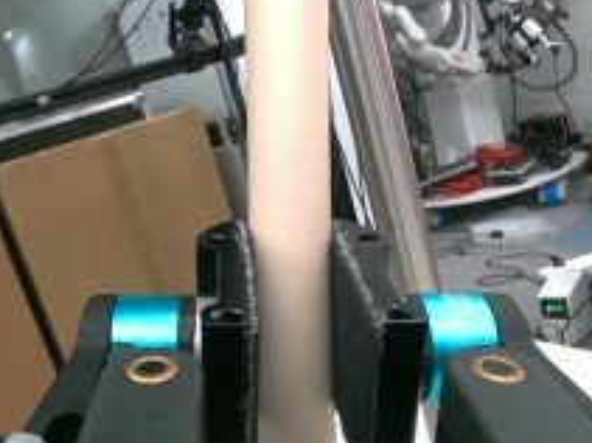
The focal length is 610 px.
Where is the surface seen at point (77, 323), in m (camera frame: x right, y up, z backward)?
(-0.712, -0.332, -1.904)

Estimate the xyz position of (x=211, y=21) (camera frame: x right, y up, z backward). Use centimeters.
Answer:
(-19.2, 44.9, -137.4)

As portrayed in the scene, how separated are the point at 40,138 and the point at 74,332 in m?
0.690

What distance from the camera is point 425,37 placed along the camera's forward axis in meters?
2.809

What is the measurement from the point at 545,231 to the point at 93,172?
179.8 cm

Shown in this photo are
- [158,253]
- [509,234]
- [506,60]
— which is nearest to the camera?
[158,253]

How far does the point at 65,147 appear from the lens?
189.6cm

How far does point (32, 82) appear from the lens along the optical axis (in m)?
2.675

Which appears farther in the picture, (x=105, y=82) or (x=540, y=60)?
(x=540, y=60)

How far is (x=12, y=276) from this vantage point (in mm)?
1790

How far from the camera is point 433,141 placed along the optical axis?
10.907 ft

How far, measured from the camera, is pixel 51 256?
1.858 m

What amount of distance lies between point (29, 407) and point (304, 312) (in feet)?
6.542

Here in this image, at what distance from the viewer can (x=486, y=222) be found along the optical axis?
2887mm

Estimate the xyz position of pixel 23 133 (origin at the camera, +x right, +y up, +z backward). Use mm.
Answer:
(-937, 306, -2021)

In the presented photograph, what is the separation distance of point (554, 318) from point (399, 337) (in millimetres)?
1789

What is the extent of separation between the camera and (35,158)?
184.6 cm

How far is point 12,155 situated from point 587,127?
277.3 cm

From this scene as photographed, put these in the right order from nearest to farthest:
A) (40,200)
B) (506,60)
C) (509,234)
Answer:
(40,200), (509,234), (506,60)

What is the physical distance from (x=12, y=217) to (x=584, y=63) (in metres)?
2.801

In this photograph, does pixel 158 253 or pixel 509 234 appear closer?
pixel 158 253

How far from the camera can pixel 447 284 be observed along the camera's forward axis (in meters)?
2.350
